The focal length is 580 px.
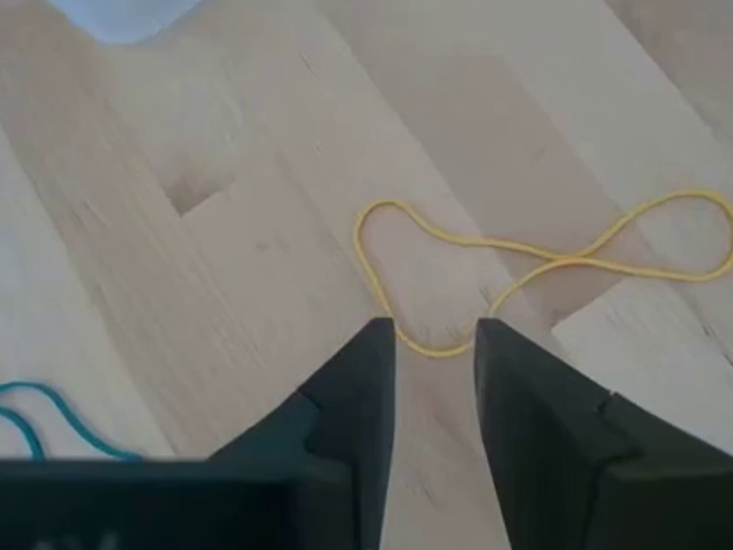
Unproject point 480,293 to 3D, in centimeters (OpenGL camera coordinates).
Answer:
(4.1, -0.7, -21.0)

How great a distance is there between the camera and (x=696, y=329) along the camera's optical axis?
200 millimetres

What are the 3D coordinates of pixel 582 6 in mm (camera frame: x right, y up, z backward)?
(85, 105, -222)

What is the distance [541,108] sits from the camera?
0.218 metres

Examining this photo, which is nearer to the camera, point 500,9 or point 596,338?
point 596,338

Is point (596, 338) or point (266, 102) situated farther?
point (266, 102)

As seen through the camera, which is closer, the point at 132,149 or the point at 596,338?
the point at 596,338

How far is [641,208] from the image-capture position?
20.8cm

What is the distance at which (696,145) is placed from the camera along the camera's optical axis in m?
0.209

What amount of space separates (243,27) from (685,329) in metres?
0.206

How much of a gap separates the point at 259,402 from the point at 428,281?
7.6 cm

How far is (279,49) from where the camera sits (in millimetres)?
234

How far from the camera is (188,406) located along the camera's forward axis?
0.216m

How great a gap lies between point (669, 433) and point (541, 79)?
182 millimetres

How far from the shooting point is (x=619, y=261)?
0.678 ft

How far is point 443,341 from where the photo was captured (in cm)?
20.9

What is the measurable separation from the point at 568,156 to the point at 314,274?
105mm

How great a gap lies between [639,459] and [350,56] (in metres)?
0.203

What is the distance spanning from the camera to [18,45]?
248 millimetres

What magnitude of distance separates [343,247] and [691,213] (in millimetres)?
127

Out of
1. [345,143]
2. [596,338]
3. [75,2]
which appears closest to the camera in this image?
[596,338]

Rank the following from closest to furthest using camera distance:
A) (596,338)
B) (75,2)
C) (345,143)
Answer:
(596,338) → (345,143) → (75,2)

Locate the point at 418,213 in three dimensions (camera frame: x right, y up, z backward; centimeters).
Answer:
(2.0, 2.3, -21.8)
